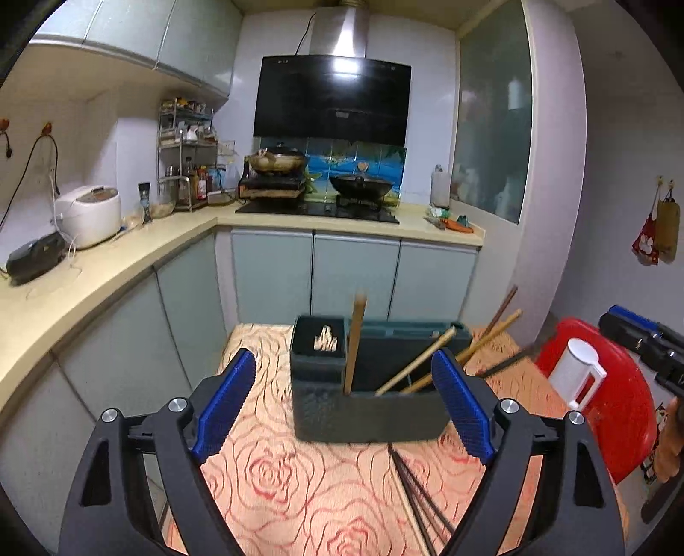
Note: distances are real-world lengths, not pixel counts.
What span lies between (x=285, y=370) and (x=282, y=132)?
4.243ft

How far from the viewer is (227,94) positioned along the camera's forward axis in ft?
3.911

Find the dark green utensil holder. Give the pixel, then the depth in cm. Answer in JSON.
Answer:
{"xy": [368, 406], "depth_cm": 27.0}

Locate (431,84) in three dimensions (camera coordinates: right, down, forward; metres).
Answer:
(0.552, -1.221, 1.209)

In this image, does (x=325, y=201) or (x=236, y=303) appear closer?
(x=236, y=303)

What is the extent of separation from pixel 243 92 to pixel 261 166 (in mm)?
674

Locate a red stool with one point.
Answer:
(616, 398)

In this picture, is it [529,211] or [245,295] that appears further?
[245,295]

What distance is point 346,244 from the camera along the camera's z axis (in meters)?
1.083

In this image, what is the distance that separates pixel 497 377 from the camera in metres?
0.436

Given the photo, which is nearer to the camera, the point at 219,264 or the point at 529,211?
the point at 529,211

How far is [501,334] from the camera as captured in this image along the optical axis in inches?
22.67

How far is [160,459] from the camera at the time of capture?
4.6cm

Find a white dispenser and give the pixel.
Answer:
[577, 377]

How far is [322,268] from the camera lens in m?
1.131

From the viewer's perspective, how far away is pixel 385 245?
108.6 centimetres

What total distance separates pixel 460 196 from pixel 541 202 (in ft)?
2.109

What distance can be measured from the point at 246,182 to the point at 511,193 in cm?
115.1

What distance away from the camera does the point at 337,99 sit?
3.842 ft

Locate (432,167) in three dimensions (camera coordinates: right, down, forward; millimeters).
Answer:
(565, -714, 1447)
